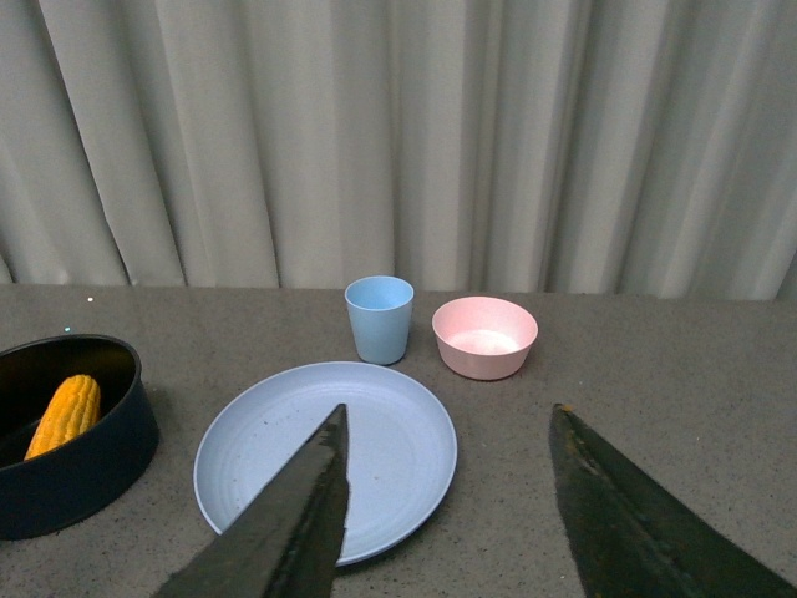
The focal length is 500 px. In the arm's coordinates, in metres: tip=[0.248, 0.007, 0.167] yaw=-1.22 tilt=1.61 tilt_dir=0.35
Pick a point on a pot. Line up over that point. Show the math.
Pot: pixel (75, 460)
Going straight down, the gripper lands: below the image
Offset right in the image ≈ -0.259 m
Offset up in the image ≈ 0.196 m
Image right, in the arm's axes = (cos(yaw), sin(yaw)) = (cos(-1.22), sin(-1.22)) = (0.344, -0.939)
Image up, in the arm's axes = (-sin(yaw), cos(yaw)) = (0.939, 0.344)
Move = offset right × image right + offset up × image up = -0.259 × (0.344, -0.939) + 0.196 × (0.939, 0.344) = (0.095, 0.311) m
Goal = tip + move = (0.248, 0.007) + (0.095, 0.311) = (0.343, 0.318) m
Distance to move = √(0.095² + 0.311²) = 0.325 m
Lined up before moving (within 0.02 m)? 0.325 ≥ 0.02, so no
